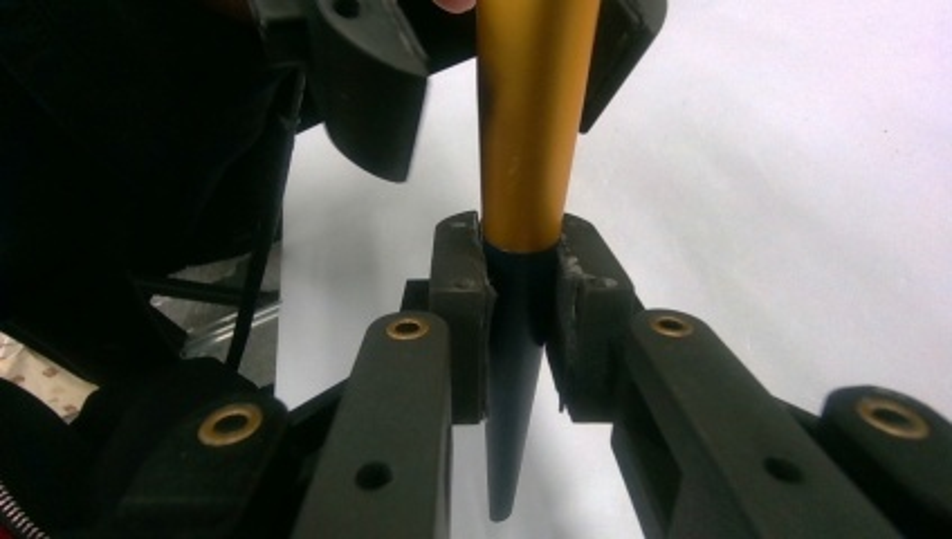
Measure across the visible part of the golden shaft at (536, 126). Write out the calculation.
True size ≈ 1.5 cm
Edge pixels: (481, 126), (578, 126)
Apparent size = 578 − 481 = 97 px
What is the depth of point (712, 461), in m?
0.05
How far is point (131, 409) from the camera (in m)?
0.26
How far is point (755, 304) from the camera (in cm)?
19.3
